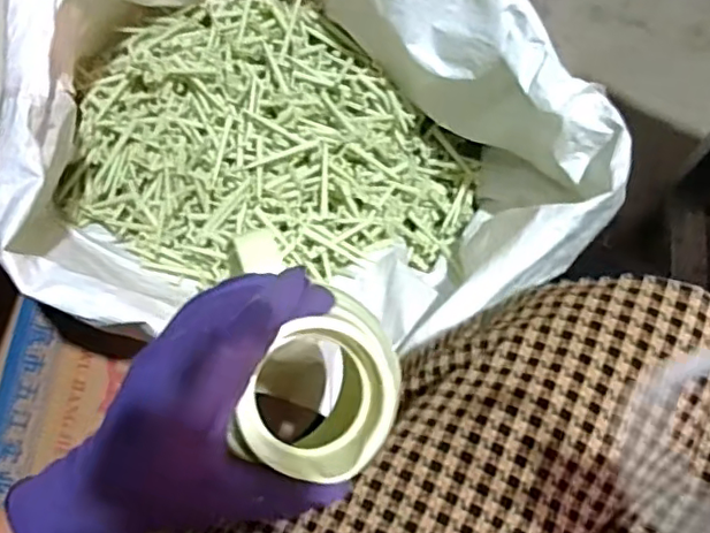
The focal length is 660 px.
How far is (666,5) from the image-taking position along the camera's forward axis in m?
1.220

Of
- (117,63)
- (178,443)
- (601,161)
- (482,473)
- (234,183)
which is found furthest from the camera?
(117,63)

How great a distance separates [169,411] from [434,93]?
2.186 ft

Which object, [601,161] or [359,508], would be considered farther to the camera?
[601,161]

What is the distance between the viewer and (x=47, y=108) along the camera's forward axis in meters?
0.639

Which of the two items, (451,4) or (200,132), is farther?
(200,132)

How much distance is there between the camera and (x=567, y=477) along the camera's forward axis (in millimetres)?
390

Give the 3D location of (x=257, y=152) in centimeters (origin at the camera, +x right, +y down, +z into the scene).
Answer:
(-12.7, -14.8, 83.8)

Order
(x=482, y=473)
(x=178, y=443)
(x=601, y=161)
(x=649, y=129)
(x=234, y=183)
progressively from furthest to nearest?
1. (x=649, y=129)
2. (x=234, y=183)
3. (x=601, y=161)
4. (x=482, y=473)
5. (x=178, y=443)

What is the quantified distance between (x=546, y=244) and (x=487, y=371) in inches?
10.29

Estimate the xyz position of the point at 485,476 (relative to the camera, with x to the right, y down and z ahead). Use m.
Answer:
(0.074, 0.120, 0.386)

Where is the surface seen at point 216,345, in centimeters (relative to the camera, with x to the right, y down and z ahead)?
(-6.3, 3.6, 30.0)

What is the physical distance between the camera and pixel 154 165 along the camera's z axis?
864 mm

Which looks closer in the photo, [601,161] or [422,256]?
[601,161]

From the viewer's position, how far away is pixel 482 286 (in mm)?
659

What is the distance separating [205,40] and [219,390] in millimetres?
700

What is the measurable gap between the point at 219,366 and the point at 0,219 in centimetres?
41.9

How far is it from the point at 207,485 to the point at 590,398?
0.225 metres

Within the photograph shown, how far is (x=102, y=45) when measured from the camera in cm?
93.4

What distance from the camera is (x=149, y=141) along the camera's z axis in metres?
0.860

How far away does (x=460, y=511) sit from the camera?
380mm

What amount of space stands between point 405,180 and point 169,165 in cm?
31.0

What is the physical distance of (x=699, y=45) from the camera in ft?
3.908
